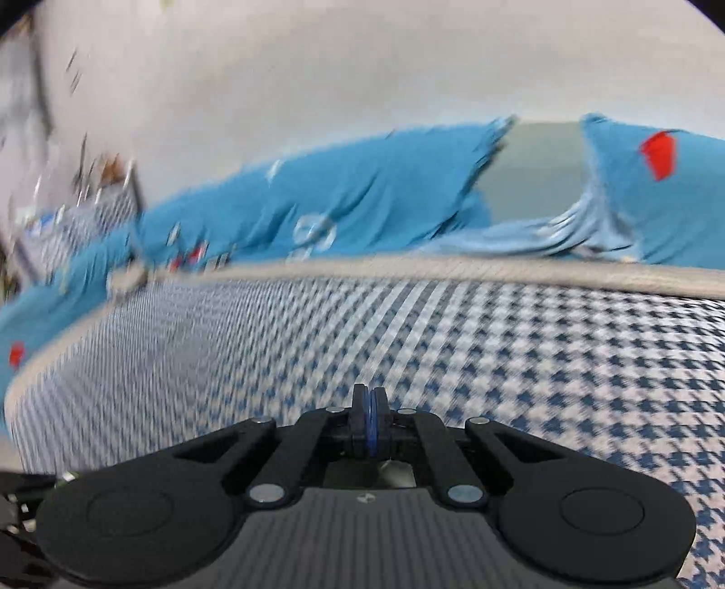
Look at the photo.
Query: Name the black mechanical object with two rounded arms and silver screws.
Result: a robot gripper
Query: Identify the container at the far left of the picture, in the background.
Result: a basket
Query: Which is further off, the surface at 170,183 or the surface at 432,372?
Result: surface at 170,183
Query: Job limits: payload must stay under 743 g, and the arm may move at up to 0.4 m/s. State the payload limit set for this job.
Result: 743 g
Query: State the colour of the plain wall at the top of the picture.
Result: off-white
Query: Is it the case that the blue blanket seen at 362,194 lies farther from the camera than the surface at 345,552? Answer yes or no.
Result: Yes
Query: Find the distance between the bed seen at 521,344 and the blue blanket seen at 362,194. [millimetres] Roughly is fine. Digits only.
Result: 279
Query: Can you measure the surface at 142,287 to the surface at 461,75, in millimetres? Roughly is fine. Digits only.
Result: 795
